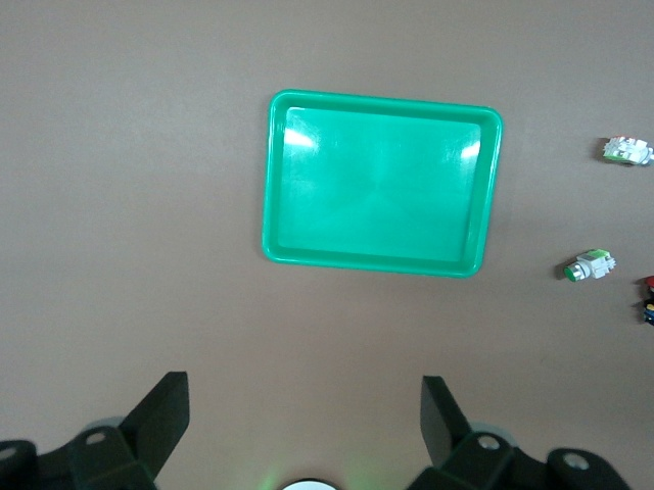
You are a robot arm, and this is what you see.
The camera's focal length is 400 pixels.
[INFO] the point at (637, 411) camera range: 68.4 cm.
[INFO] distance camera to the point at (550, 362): 66.5 cm.
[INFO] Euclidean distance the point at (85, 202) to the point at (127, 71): 20.8 cm.
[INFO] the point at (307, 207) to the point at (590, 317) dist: 50.0 cm.
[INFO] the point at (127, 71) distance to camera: 57.3 cm.
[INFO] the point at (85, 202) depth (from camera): 61.0 cm.
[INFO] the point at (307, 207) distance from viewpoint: 61.1 cm.
